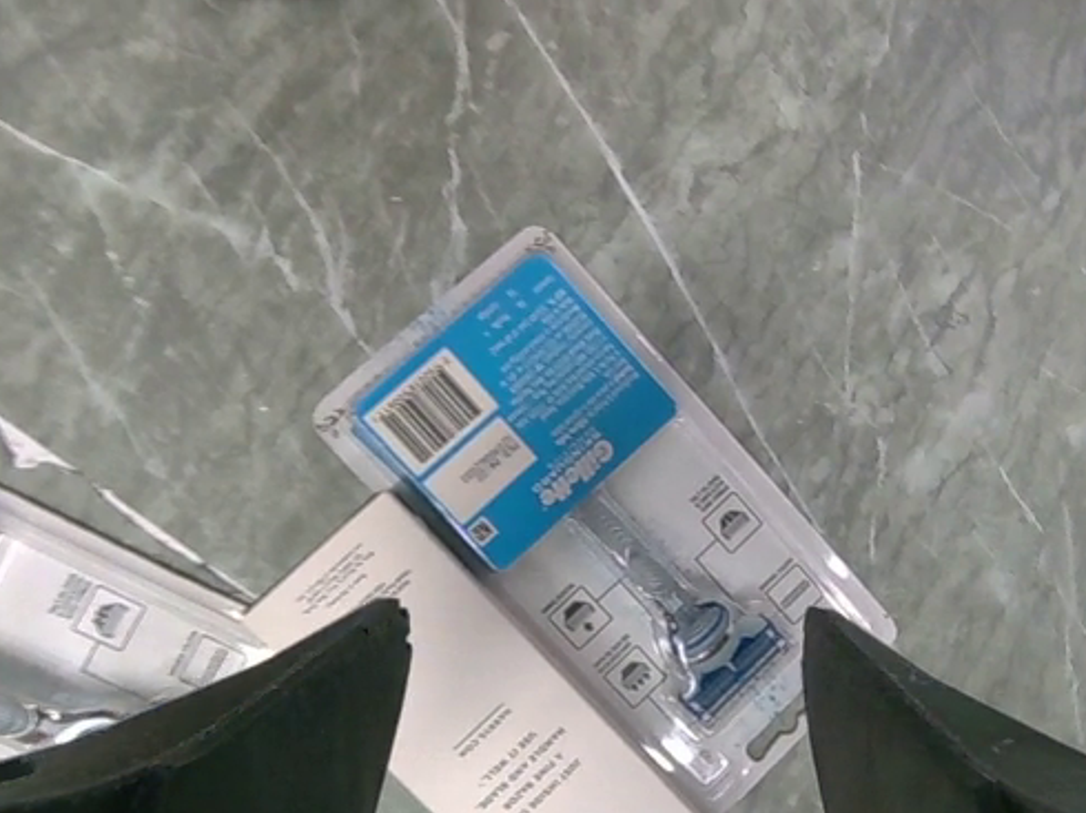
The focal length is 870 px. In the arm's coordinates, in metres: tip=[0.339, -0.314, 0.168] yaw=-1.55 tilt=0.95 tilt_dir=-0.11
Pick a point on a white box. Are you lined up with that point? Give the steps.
White box: at (504, 749)
Going straight down, the gripper lands at: (545, 596)
Error right in the image ≈ -0.014 m
Error up in the image ≈ -0.045 m
Image right, in the arm's axes = (cos(yaw), sin(yaw)) = (cos(-1.55), sin(-1.55)) = (0.021, -1.000)
Image up, in the arm's axes = (-sin(yaw), cos(yaw)) = (1.000, 0.021)
Move = error right × image right + error up × image up = -0.014 × (0.021, -1.000) + (-0.045) × (1.000, 0.021) = (-0.045, 0.013) m
Target = tip + move = (0.339, -0.314) + (-0.045, 0.013) = (0.294, -0.301) m
Length of the move = √((-0.045)² + 0.013²) = 0.047 m
Lined up (within 0.02 m)? 0.047 ≥ 0.02, so no
